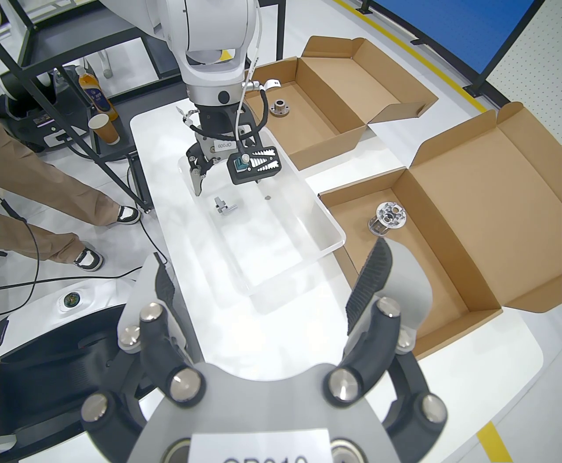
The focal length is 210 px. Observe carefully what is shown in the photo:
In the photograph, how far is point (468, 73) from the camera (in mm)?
1554

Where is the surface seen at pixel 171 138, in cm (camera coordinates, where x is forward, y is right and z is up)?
(54.1, -27.1, 24.0)

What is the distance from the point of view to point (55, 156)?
1.268 m

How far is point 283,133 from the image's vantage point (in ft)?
1.811

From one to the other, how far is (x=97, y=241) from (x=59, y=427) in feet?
2.704

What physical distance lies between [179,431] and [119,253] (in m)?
1.261

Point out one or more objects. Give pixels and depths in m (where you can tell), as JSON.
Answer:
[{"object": "bottle", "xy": [94, 94], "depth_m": 0.754}, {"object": "bracket", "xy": [225, 206], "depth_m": 0.464}, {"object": "paper cup", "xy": [107, 128], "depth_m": 0.750}, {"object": "black rack", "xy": [53, 39]}]

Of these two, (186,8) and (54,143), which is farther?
(54,143)

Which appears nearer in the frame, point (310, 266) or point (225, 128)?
point (225, 128)

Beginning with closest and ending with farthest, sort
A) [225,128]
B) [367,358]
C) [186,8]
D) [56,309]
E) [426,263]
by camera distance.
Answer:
[367,358], [186,8], [225,128], [426,263], [56,309]

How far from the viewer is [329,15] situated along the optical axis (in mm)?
2010

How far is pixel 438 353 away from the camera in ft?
1.195

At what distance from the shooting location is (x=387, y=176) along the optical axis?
17.66 inches

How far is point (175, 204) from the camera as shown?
0.466 m

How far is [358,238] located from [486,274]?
23.1 centimetres

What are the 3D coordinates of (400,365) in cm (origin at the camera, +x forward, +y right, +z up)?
(7.4, 4.6, -4.9)

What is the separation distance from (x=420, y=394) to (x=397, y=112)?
63.4 cm

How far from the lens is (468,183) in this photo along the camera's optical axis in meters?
0.389
